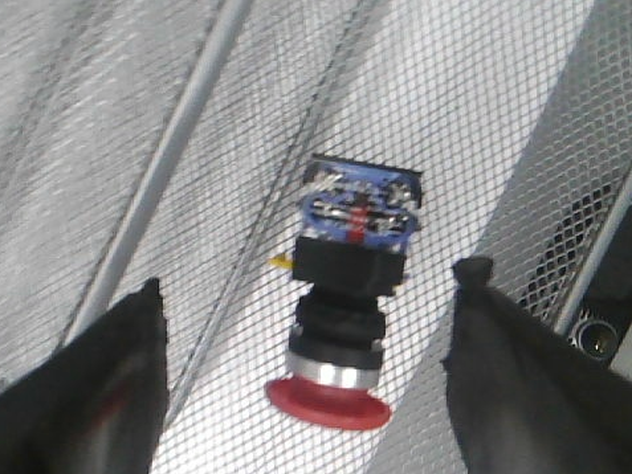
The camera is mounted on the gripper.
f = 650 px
[request] Report the depth value at the spot at pixel (351, 137). Report lengths in m. A rough figure will do.
[reply] 0.30 metres
[request] Where along the depth axis is the spot at pixel (456, 11), counting from the camera? Report lengths in m. A rough figure will do.
[reply] 0.29 metres
[request] Which is the closer of the two, the spot at pixel (412, 280) or the spot at pixel (521, 322)?
[reply] the spot at pixel (521, 322)
[request] Quick one: depth of the spot at pixel (407, 13)? Report lengths in m. A rough figure will do.
[reply] 0.29 metres
[request] Find the depth of the spot at pixel (81, 126). Report lengths in m. A rough figure will do.
[reply] 0.29 metres
[request] How far is the spot at pixel (351, 137) away from the spot at pixel (407, 13)? Report lengths in m. A rough figure will do.
[reply] 0.06 metres
